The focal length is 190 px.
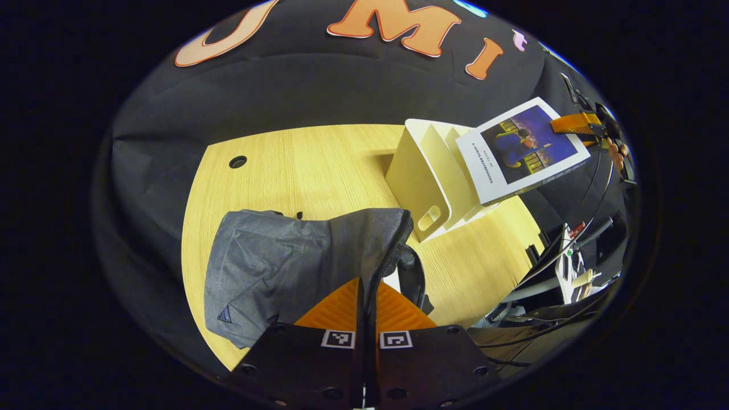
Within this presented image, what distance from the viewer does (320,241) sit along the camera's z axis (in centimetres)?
30.9

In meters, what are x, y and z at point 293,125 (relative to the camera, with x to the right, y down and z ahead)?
(-0.250, -0.332, 0.545)

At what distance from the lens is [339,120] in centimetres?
59.7

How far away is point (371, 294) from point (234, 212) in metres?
0.33

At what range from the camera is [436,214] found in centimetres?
37.5

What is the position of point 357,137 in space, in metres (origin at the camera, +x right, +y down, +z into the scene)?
(-0.022, -0.291, 0.610)

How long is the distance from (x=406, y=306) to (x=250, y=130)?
26.59 inches

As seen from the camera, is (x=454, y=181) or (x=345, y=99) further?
(x=345, y=99)

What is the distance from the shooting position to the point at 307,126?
576 millimetres

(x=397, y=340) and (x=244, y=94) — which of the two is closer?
(x=397, y=340)

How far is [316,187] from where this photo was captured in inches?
17.74

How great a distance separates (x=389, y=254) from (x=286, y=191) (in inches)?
14.88

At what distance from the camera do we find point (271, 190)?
41.7cm

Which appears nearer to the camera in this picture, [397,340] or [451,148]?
[397,340]

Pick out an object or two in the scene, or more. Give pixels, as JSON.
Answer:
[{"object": "book", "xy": [521, 151]}]

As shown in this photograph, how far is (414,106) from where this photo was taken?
60.3 cm

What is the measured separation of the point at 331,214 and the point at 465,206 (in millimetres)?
304

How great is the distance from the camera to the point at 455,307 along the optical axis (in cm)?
33.0
